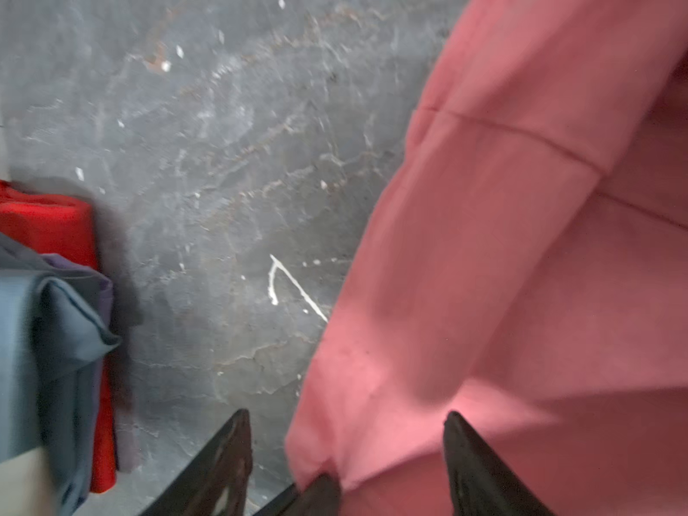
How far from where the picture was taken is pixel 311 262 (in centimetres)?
14.2

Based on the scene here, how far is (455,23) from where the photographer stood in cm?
10.1

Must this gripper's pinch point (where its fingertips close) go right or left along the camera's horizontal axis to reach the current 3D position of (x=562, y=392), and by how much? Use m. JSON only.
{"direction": "right", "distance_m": 0.075}

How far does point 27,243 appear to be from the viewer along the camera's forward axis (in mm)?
228

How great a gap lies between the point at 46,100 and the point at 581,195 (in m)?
0.366

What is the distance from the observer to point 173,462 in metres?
0.222

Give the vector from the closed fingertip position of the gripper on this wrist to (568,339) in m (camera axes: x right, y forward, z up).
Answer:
(0.075, 0.002, 0.025)

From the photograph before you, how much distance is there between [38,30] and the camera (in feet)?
0.760

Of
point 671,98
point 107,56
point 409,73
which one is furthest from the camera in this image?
point 107,56

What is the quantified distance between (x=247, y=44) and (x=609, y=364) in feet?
0.631

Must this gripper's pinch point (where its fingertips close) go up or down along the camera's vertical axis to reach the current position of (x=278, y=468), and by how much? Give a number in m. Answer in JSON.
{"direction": "down", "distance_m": 0.065}

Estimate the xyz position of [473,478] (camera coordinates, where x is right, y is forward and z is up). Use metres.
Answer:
(0.033, 0.072, -0.052)

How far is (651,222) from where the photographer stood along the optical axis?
0.280 ft

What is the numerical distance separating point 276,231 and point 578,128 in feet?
0.411

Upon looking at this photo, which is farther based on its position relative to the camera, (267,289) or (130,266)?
(130,266)

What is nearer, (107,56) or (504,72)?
(504,72)

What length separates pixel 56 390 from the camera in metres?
0.200

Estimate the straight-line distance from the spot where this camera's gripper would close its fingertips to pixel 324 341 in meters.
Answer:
0.043

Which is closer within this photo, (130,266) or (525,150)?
(525,150)

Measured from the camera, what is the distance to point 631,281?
88 millimetres

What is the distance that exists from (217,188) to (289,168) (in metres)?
0.051

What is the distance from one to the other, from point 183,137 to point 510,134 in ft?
0.558

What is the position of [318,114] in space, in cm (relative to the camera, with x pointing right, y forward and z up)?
(-1.1, 13.0, 6.0)

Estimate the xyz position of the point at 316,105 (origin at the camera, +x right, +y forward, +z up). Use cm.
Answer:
(-1.2, 13.0, 6.4)

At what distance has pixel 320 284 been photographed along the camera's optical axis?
14.1cm

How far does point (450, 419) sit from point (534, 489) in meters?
0.049

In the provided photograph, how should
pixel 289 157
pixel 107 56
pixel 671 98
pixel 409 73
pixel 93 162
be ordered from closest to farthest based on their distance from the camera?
pixel 671 98
pixel 409 73
pixel 289 157
pixel 107 56
pixel 93 162
